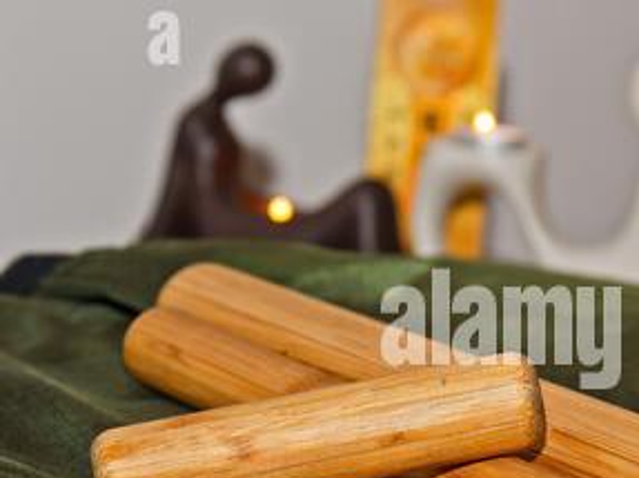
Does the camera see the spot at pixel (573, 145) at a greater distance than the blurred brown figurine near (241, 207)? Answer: Yes.
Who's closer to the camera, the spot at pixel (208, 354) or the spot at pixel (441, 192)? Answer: The spot at pixel (208, 354).
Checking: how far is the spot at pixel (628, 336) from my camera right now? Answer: 108 centimetres.
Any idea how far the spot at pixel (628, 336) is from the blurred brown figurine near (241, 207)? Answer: 48 centimetres.
